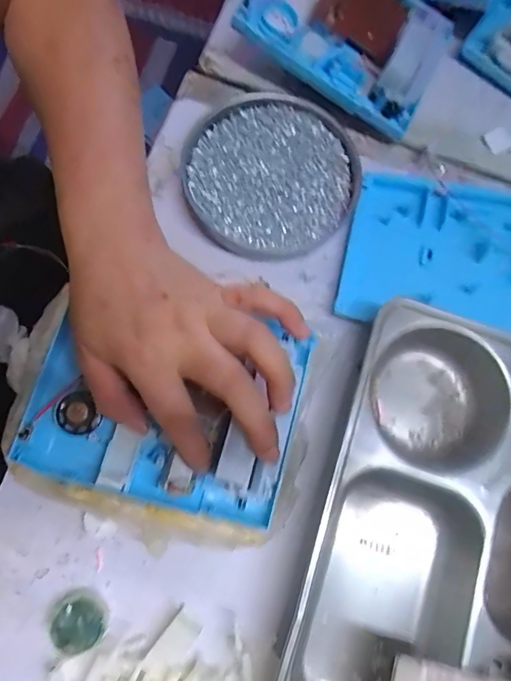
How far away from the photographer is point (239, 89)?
38.4cm

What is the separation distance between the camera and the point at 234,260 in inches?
13.91

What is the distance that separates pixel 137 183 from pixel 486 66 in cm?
33.0

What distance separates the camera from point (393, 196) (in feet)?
1.21

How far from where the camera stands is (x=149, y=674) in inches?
10.22

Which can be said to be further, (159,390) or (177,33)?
(177,33)

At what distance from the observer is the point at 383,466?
289 millimetres

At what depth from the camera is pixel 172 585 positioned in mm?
286

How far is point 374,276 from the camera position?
34.6cm

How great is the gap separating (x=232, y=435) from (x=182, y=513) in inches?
2.41

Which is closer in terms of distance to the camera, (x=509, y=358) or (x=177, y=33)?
(x=509, y=358)

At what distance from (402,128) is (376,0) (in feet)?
0.41

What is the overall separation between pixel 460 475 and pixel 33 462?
10.48 inches

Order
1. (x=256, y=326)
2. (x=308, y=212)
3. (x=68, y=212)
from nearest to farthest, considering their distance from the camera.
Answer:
(x=256, y=326)
(x=68, y=212)
(x=308, y=212)

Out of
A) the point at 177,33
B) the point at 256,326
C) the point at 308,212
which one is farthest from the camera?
the point at 177,33

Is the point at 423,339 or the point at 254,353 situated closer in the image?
the point at 254,353

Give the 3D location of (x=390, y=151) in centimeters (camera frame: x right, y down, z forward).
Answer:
(11.6, -16.2, 38.8)

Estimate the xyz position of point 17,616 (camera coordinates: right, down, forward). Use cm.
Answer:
(-15.3, 17.8, 27.0)

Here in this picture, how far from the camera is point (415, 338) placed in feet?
1.04

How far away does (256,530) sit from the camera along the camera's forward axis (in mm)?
262

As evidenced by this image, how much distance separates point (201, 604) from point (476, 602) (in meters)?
0.18

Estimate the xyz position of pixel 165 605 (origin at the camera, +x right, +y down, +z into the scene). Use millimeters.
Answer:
(-59, 176, 280)

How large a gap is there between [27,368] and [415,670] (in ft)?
0.97
